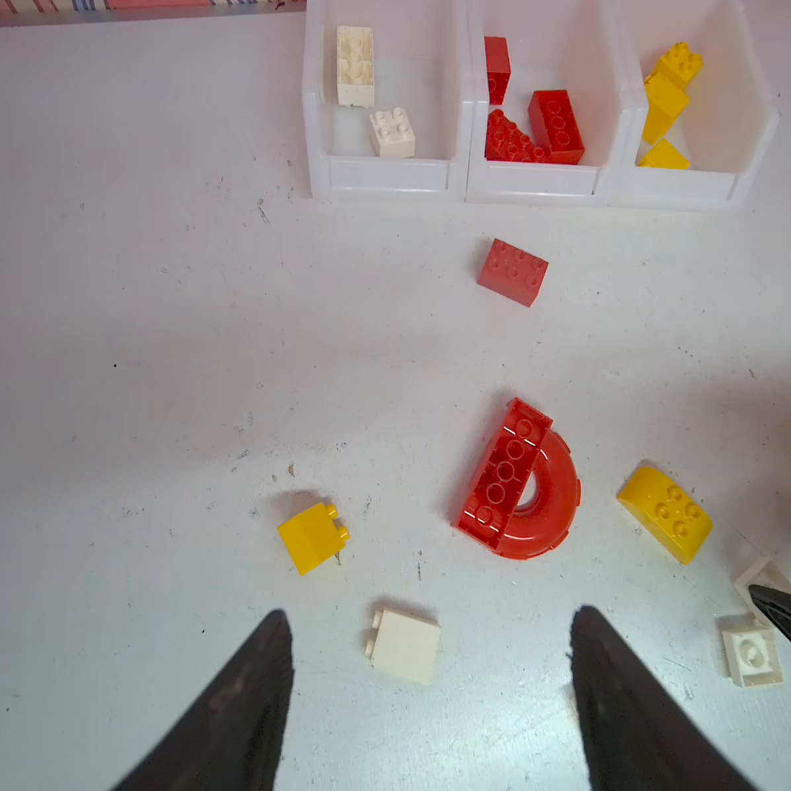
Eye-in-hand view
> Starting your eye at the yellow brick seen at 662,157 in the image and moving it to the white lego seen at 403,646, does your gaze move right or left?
left
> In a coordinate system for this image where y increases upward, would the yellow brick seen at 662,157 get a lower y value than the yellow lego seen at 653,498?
no
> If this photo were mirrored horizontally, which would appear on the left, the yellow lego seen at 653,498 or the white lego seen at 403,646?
the yellow lego
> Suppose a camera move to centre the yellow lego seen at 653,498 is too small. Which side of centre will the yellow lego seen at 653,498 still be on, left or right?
right
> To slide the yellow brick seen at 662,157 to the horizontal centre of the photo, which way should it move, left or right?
left
